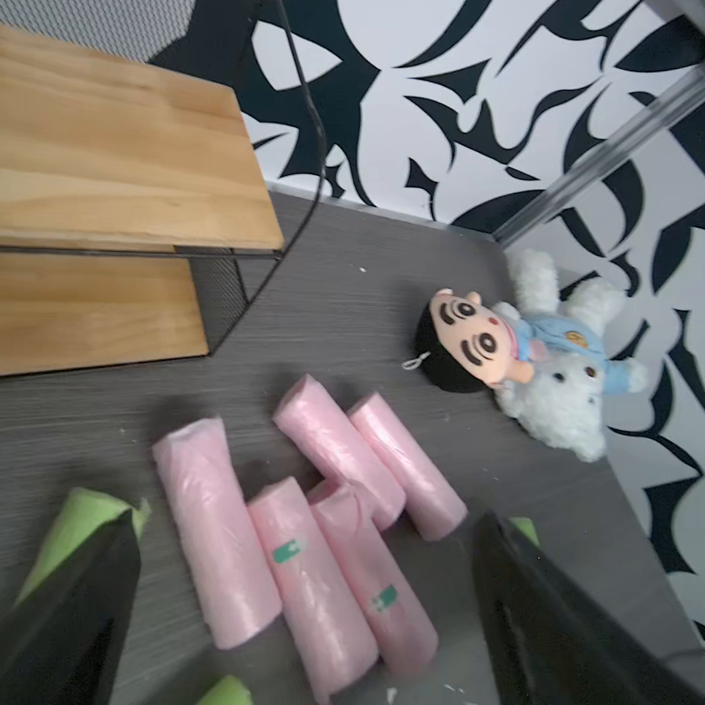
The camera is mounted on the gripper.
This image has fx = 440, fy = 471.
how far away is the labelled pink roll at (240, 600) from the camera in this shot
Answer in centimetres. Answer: 29.6 cm
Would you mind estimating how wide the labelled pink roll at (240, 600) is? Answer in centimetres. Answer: 5.0 cm
